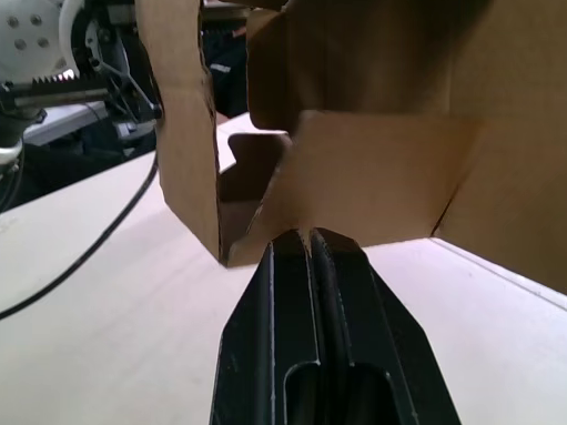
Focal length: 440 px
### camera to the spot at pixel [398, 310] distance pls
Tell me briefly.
Relative to the camera, the spot at pixel [398, 310] sits at a depth of 6.9 cm.

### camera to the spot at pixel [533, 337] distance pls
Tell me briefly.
Relative to the camera, the spot at pixel [533, 337] sits at a depth of 27.2 cm.

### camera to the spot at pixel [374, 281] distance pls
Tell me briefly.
Relative to the camera, the spot at pixel [374, 281] sits at a depth of 7.3 cm.

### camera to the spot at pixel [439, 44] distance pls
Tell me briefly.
Relative to the camera, the spot at pixel [439, 44] sits at a depth of 12.1 cm.

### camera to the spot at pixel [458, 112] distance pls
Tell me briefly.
Relative to the camera, the spot at pixel [458, 112] sits at a depth of 11.6 cm.

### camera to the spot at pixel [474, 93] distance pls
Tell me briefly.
Relative to the camera, the spot at pixel [474, 93] sits at a depth of 11.2 cm.

